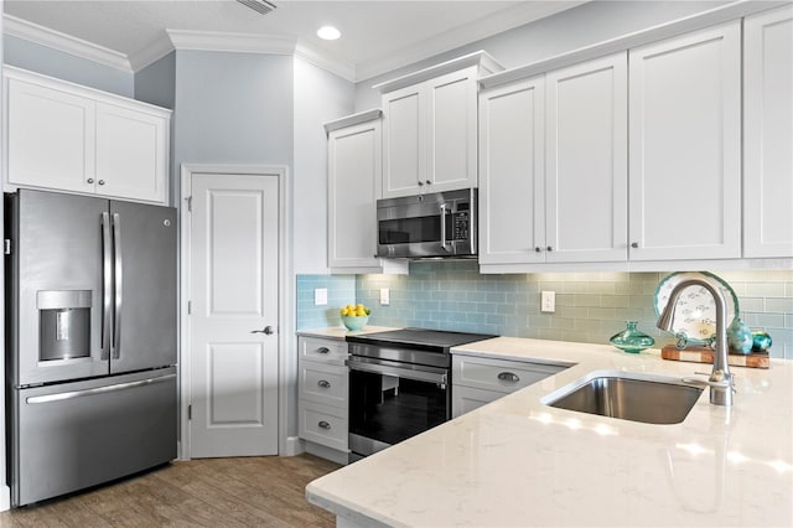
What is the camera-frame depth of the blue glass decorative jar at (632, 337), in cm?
250.0
